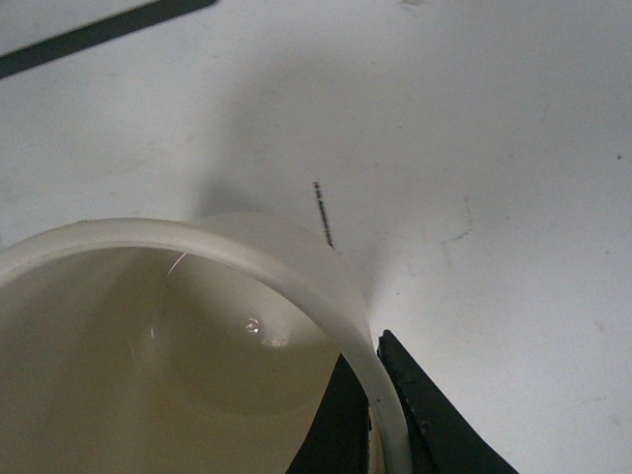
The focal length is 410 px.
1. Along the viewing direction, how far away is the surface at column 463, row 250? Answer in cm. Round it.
16 cm
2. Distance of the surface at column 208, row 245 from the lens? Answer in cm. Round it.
6 cm
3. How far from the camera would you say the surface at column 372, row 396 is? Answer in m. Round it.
0.07 m
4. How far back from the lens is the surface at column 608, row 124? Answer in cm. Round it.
15 cm
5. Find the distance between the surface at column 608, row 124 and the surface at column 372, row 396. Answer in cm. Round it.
15 cm
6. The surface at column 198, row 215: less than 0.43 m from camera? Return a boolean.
true
